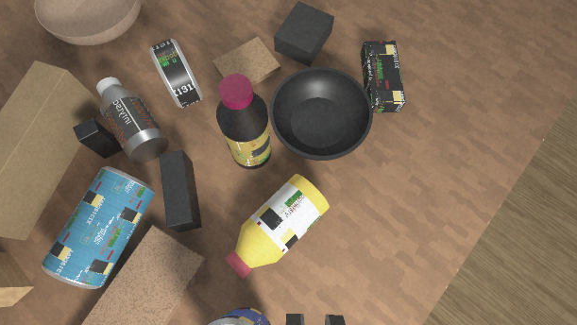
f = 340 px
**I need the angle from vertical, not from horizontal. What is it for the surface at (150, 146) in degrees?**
0

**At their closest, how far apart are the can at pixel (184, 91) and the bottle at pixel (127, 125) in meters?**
0.034

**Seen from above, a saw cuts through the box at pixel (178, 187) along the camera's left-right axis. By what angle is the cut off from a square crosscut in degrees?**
14

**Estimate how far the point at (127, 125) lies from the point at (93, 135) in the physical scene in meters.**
0.039

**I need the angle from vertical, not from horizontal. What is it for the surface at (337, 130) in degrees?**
90

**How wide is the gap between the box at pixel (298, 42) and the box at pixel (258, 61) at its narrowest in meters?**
0.010

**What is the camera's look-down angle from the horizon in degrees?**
71

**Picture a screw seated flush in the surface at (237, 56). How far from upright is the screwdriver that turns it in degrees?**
0

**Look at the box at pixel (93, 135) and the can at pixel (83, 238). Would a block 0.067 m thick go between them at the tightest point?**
Nope.

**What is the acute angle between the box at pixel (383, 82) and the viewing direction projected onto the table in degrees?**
3

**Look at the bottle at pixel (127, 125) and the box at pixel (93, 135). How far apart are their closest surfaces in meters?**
0.004

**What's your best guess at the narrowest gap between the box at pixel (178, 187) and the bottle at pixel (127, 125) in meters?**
0.022

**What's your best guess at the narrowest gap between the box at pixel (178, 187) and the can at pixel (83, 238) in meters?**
0.015

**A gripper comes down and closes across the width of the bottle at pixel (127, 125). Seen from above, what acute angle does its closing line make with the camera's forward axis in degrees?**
54

